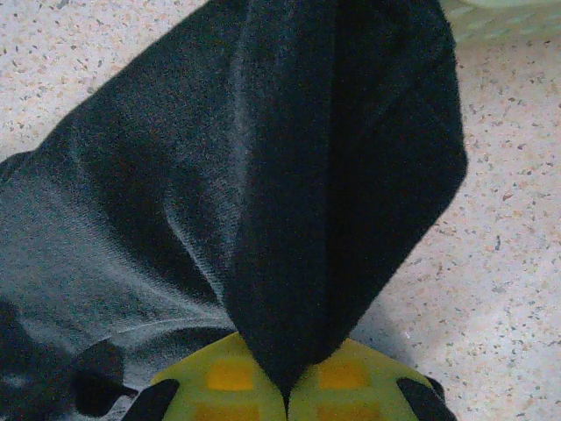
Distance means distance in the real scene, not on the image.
Query: how far between the point at (394, 331) and the point at (421, 350)
Reply in plain English.
Result: I'd say 18 mm.
Query: how far is the point at (507, 336) from the point at (398, 309) in real life
Reply in plain English.
Result: It comes to 61 mm.
Query: How far is the point at (458, 217) located from the point at (387, 362)? Reply in plain English.
Result: ~132 mm
Query: ok so the point at (387, 362) and the point at (458, 217), which one is further away from the camera in this shot
Reply in plain English.
Result: The point at (458, 217), I'd say.
Query: Estimate how far from the lens the point at (421, 350) is. Reply in plain English.
Result: About 186 mm.
